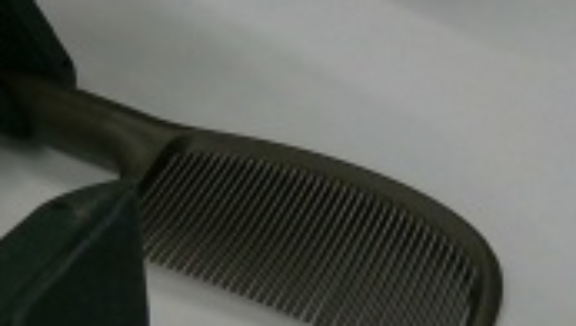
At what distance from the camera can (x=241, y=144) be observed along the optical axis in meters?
0.219

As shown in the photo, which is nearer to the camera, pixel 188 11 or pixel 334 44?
pixel 334 44

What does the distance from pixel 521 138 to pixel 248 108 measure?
0.092 m

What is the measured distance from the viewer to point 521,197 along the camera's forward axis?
0.687 ft

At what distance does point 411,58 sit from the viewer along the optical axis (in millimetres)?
263

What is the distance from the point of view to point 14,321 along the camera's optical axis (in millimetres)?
65

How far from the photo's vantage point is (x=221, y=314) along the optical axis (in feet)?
0.629

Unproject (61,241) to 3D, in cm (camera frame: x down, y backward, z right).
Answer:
(0.8, -7.8, -2.3)

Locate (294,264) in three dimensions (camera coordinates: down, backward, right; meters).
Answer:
(0.027, -0.196, 0.002)

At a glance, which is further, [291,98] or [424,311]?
[291,98]

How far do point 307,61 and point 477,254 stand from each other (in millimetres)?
106

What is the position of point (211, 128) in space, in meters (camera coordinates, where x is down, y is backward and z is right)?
(-0.012, -0.246, -0.025)

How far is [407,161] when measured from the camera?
0.740ft

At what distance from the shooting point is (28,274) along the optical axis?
0.235 feet

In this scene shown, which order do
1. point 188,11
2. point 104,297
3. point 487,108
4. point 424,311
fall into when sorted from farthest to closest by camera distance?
point 188,11
point 487,108
point 424,311
point 104,297

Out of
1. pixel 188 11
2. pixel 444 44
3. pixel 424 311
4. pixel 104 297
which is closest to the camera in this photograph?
pixel 104 297

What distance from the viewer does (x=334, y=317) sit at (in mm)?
185

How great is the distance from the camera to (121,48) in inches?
11.13

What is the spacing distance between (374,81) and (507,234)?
0.080m

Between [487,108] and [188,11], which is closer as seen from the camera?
[487,108]

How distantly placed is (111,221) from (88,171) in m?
0.157

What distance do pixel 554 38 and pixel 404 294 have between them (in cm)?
13.2

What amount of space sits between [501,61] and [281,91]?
80mm
